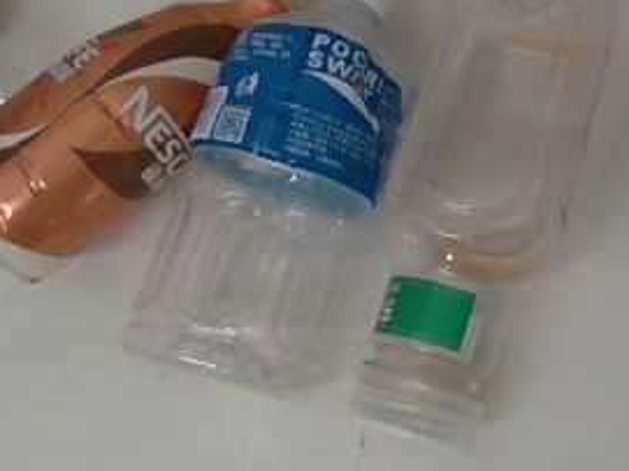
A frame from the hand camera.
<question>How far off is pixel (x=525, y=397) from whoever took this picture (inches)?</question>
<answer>12.0 inches</answer>
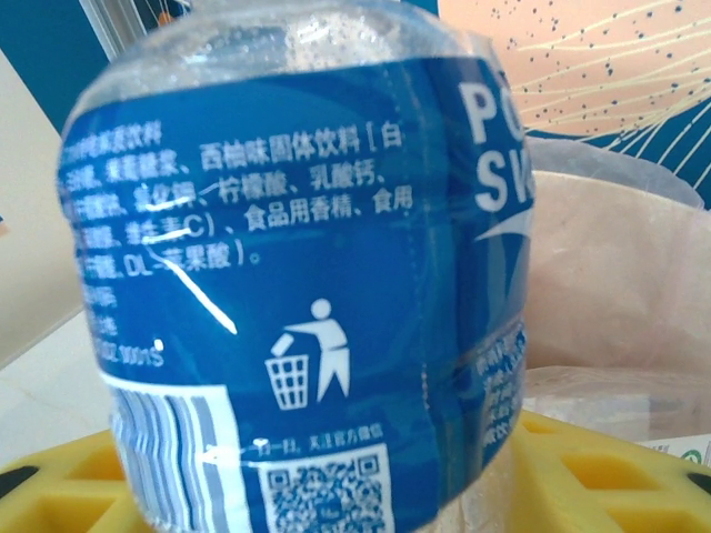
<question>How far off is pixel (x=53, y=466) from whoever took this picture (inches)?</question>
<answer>2.5 inches</answer>
